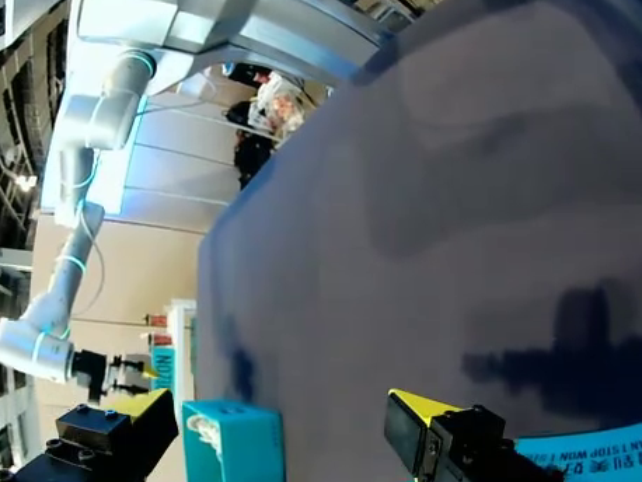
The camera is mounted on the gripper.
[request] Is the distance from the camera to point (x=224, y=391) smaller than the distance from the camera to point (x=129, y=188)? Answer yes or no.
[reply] yes
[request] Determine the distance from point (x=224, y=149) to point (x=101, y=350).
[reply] ~2.25 m
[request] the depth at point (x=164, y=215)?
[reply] ~2.24 m
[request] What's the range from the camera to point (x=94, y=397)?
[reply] ~0.41 m
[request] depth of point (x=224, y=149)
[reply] ~2.87 m
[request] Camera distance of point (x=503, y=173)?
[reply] ~0.29 m
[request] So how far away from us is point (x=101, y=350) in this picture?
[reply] ~1.72 m
